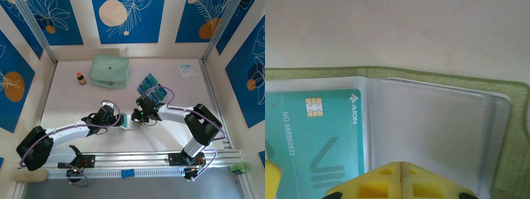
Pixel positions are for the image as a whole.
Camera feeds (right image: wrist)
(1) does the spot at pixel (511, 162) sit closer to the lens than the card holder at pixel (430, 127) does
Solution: yes
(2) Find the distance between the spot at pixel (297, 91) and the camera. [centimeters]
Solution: 10.9 centimeters
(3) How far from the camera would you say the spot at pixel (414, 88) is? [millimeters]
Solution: 109 millimeters
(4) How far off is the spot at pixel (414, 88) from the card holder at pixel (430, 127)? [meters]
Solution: 0.024 meters
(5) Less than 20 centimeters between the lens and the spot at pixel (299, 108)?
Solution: yes
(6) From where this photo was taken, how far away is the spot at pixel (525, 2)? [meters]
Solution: 0.072 meters
